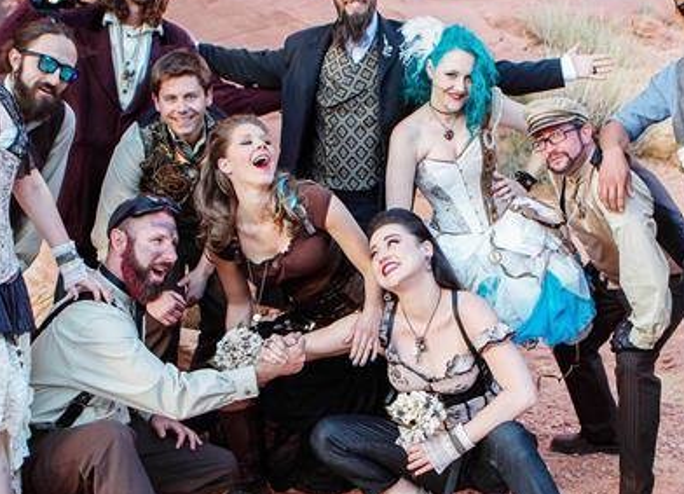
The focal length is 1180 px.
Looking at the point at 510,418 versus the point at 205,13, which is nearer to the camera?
the point at 510,418

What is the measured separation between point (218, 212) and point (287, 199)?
0.94 feet

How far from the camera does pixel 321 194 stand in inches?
177

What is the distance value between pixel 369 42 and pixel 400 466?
1857mm

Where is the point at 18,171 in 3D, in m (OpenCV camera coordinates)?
(-1.15, -0.27, 4.17)

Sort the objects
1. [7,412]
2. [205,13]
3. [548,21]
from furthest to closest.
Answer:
1. [548,21]
2. [205,13]
3. [7,412]

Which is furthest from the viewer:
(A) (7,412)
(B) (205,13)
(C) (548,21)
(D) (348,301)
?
(C) (548,21)

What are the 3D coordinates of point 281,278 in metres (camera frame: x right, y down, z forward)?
(-0.24, 0.12, 4.63)

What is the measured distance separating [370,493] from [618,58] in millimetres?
7314

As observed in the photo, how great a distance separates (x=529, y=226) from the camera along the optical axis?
4.69 m

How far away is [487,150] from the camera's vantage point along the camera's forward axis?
190 inches

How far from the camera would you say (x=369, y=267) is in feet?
14.8

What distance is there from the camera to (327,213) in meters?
4.47

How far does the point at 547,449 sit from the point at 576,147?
161 cm

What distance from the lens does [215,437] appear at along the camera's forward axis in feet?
16.2

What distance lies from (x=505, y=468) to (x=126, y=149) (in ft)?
7.02

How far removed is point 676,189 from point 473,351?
513 cm

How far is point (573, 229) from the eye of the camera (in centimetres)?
478

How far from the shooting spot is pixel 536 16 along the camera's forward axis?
1132cm

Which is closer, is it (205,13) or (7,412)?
(7,412)

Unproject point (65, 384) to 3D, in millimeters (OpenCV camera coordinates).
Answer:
(-996, 496, 4245)

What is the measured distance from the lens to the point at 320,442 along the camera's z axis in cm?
451
